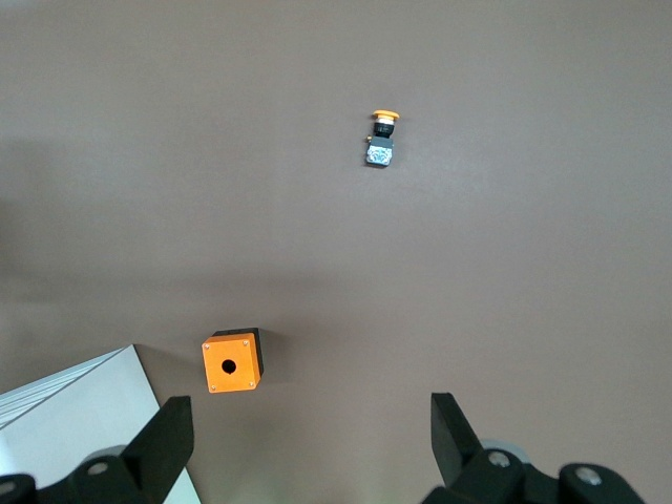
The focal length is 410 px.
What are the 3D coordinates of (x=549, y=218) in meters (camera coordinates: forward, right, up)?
(0.624, 0.326, 0.054)

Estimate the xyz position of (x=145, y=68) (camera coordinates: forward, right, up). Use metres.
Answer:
(0.619, -0.297, 0.284)

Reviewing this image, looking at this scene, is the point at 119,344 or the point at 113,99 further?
the point at 119,344

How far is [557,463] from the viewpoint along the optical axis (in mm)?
668

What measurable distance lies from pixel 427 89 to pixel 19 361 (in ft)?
2.619

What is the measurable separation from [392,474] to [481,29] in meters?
0.718

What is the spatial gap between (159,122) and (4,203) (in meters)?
0.287

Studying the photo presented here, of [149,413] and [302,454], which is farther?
[302,454]

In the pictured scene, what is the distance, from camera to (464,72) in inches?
23.78

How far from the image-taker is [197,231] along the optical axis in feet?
2.114

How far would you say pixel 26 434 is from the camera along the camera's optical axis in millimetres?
415

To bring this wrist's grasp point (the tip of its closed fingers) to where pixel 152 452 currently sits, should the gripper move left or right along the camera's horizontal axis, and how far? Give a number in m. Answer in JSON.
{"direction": "left", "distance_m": 0.043}

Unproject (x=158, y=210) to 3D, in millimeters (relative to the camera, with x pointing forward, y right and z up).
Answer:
(643, -286, 69)

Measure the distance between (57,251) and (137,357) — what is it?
21.6 centimetres

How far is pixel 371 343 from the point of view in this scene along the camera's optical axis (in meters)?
0.656

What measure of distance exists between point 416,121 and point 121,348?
0.596 meters

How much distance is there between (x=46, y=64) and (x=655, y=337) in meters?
1.046

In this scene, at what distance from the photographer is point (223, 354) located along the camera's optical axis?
60.2cm

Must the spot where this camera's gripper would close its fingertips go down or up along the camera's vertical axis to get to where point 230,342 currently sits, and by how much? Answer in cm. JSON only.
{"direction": "down", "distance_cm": 7.2}

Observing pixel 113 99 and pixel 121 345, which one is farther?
pixel 121 345

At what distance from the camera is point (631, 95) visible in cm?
60.0

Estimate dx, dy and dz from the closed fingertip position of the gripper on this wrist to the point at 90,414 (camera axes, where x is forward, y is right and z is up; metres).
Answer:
(0.346, -0.303, -0.144)

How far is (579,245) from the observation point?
627 millimetres

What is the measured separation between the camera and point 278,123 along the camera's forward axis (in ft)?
2.040

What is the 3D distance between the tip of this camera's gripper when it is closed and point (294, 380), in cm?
52.8
